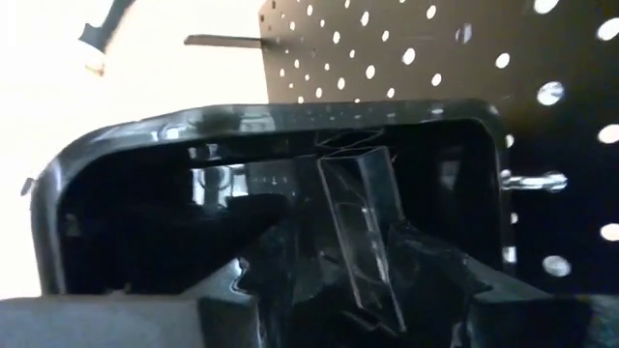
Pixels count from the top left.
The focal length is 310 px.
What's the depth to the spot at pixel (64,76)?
22.0 centimeters.

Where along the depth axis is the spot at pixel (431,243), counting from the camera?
8.3 centimeters.

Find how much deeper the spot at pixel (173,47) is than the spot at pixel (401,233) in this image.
16.3 centimeters.

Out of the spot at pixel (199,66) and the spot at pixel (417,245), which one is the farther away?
The spot at pixel (199,66).

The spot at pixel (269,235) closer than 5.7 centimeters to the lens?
No.

